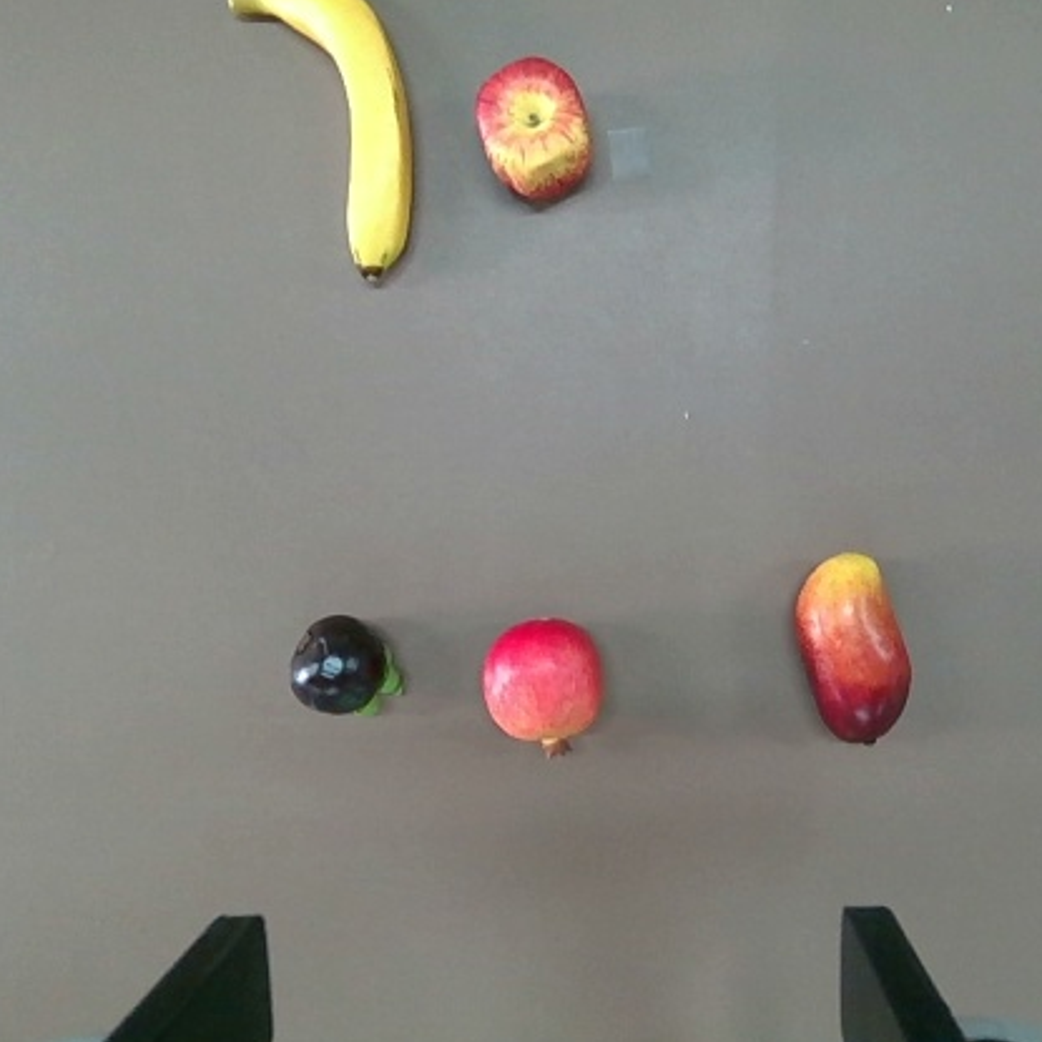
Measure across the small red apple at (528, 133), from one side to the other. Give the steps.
Real span ≈ 6.1 cm
Edge pixels: (485, 152), (584, 109)
Span in the image = √((584 - 485)² + (152 - 109)²) = 108 px
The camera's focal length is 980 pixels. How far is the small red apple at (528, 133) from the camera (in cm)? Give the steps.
Depth = focal length · real span / span in the image = 980 · 6.1 / 108 = 55.4 cm
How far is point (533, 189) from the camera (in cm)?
56.9
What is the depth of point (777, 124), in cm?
60.4
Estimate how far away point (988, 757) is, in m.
0.660
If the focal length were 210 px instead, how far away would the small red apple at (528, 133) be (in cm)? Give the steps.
Depth = focal length · real span / span in the image = 210 · 6.1 / 108 = 11.9 cm
